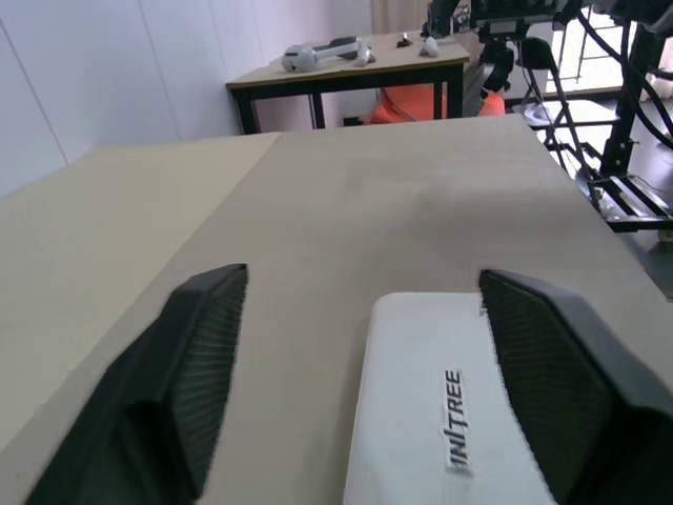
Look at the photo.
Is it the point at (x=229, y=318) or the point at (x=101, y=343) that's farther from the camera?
The point at (x=101, y=343).

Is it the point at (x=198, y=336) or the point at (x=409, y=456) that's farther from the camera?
The point at (x=409, y=456).

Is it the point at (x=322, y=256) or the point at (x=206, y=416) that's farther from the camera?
The point at (x=322, y=256).

